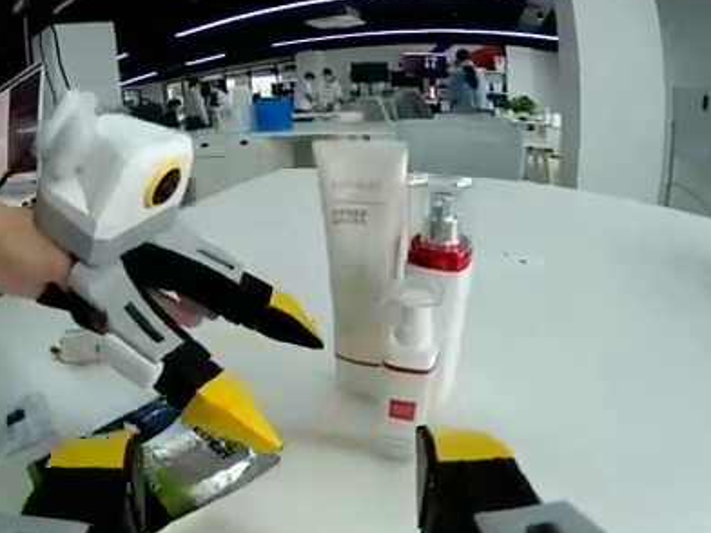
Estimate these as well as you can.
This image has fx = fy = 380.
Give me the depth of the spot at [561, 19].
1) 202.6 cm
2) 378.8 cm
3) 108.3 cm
1) 202.6 cm

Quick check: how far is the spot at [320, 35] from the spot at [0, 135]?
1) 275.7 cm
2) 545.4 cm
2) 545.4 cm

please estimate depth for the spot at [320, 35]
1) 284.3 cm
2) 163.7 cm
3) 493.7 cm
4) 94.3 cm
3) 493.7 cm

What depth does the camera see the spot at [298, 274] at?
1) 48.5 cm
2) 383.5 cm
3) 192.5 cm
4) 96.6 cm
1) 48.5 cm

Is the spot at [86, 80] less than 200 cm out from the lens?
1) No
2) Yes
1) No

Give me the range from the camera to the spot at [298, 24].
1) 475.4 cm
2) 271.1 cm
1) 475.4 cm

